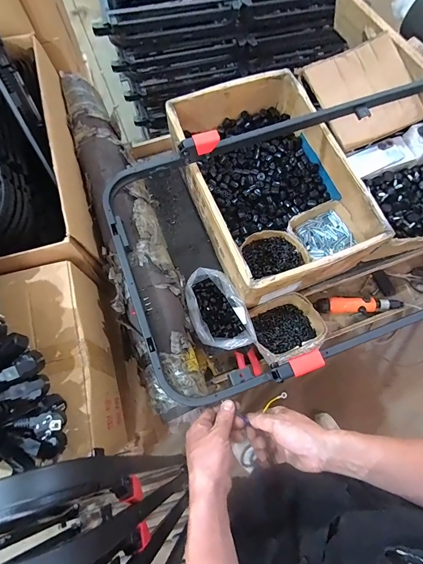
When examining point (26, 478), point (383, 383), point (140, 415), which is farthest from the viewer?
point (383, 383)

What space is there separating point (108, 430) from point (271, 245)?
20.93 inches

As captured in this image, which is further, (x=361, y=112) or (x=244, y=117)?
(x=244, y=117)

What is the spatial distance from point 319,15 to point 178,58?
723 mm

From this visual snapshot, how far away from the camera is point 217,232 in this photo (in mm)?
675

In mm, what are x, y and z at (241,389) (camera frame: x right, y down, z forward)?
(50, 179, 514)

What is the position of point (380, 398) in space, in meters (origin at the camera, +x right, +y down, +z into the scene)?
(0.744, 0.515, 1.363)

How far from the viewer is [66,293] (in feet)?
1.740

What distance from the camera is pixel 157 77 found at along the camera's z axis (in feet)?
4.367

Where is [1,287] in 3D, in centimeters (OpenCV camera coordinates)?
(-35.6, 0.9, 52.5)

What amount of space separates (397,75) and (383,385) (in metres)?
1.176

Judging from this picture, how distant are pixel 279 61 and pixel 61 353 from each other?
1.968 m

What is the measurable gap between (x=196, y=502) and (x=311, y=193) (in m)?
0.722

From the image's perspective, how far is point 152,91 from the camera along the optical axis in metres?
1.401

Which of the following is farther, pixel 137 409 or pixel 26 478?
pixel 137 409

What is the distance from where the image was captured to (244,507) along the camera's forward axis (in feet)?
2.134

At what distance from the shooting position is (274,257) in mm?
761

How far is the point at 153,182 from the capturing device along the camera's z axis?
0.911 metres

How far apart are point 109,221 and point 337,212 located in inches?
22.07

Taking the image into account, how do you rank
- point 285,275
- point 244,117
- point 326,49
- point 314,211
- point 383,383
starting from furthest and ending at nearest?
1. point 326,49
2. point 383,383
3. point 244,117
4. point 314,211
5. point 285,275

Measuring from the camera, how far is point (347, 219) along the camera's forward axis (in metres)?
0.778

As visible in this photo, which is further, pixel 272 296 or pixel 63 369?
pixel 272 296

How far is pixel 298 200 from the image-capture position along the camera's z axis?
2.712 feet
